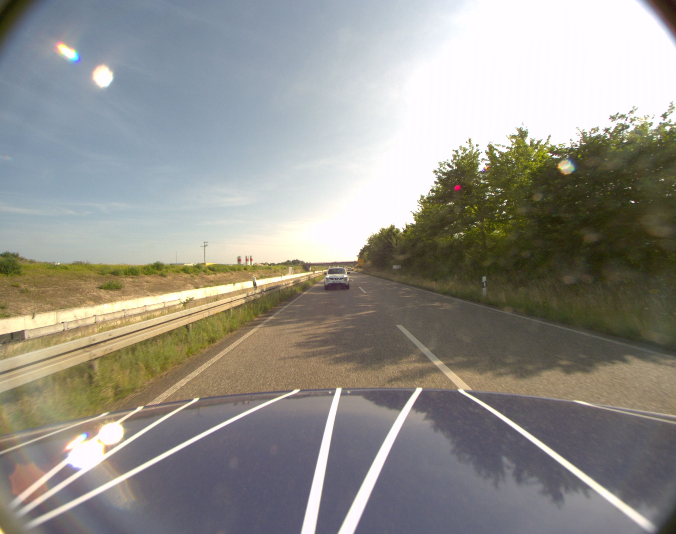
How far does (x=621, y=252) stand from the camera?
882 centimetres

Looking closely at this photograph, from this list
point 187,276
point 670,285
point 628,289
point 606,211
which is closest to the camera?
point 670,285

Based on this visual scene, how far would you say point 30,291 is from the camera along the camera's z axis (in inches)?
1312

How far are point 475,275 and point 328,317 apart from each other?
1317 cm

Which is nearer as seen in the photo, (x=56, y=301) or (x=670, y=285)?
(x=670, y=285)

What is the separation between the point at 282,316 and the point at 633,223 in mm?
12241

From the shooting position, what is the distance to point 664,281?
6.74 meters

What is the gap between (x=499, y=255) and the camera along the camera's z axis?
14.5 m

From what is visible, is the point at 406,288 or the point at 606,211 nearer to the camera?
the point at 606,211

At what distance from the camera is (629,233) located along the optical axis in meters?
7.98

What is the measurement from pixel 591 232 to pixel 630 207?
1.21 meters

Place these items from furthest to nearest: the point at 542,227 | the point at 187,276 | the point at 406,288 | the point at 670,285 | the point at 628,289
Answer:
the point at 187,276 > the point at 406,288 > the point at 542,227 > the point at 628,289 > the point at 670,285

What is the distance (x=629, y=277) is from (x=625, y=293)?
3.42ft

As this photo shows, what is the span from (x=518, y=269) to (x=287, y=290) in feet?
44.1

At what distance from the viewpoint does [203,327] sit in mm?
5728

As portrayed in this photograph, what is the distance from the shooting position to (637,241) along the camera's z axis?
8.11 m

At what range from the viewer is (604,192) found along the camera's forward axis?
8685 millimetres

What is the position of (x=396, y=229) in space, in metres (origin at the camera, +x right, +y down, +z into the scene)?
(12.38, -8.56, 51.06)

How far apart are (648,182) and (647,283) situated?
344 cm

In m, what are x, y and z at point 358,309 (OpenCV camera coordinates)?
(0.77, 1.59, 9.55)

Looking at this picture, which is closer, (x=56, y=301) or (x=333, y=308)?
(x=333, y=308)

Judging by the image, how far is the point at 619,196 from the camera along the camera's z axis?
320 inches

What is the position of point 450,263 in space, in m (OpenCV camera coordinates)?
(9.87, -0.55, 20.99)
